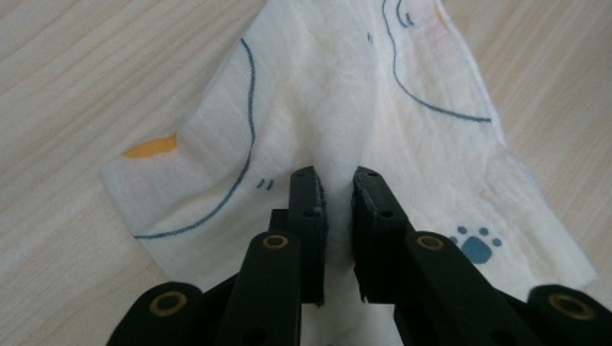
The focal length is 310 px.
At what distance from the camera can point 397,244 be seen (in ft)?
0.25

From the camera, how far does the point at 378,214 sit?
7.7 cm

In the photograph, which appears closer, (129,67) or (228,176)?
(228,176)

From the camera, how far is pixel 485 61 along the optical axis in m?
0.14

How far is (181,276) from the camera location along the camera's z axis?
0.294 ft

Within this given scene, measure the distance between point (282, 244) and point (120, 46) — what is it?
0.10 m

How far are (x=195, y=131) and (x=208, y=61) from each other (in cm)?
4.0

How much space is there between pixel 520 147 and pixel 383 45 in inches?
2.95

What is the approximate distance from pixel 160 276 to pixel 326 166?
0.06 metres

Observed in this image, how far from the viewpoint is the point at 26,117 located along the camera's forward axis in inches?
4.43

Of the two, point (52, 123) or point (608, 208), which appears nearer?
point (52, 123)

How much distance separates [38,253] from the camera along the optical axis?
10.6 centimetres

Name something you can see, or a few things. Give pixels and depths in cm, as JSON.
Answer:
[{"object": "white printed cloth", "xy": [325, 108], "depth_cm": 10.2}]

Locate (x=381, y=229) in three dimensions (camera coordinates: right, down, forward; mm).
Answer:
(19, 14, 76)

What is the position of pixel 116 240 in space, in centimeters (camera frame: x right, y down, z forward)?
(-6.7, 2.4, 11.0)

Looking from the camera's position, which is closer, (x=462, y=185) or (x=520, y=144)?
(x=462, y=185)

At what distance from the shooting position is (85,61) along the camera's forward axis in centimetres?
11.8

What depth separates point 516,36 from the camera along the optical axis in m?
0.14
